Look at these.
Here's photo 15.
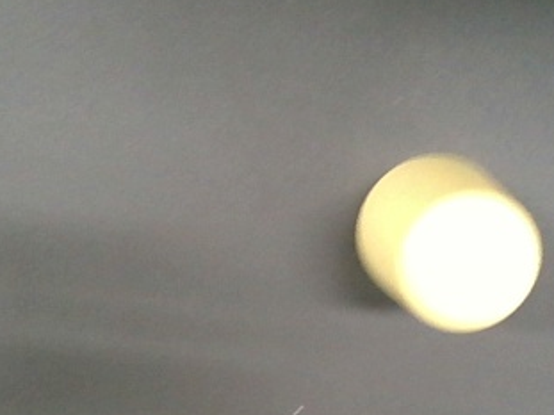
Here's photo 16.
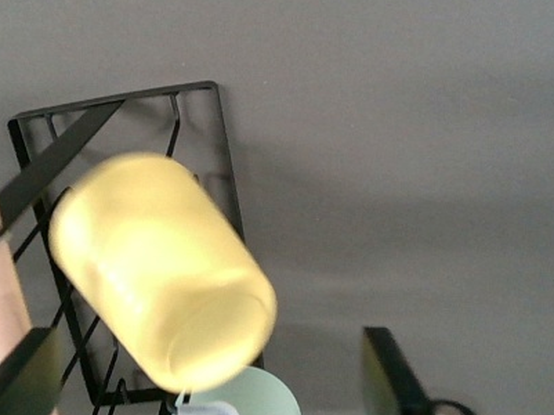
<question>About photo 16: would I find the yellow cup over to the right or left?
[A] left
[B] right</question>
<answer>A</answer>
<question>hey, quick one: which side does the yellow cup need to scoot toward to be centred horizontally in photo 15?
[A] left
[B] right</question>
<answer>A</answer>
